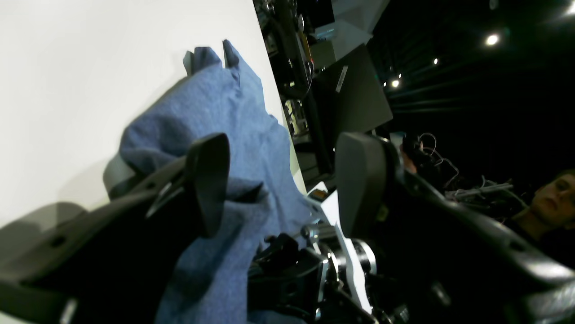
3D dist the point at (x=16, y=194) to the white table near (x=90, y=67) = 95 millimeters
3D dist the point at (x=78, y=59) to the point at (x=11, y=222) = 106 millimeters
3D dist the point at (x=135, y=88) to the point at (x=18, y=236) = 129 millimeters
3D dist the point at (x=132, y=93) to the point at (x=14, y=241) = 124 millimeters
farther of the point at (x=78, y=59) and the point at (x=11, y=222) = The point at (x=78, y=59)
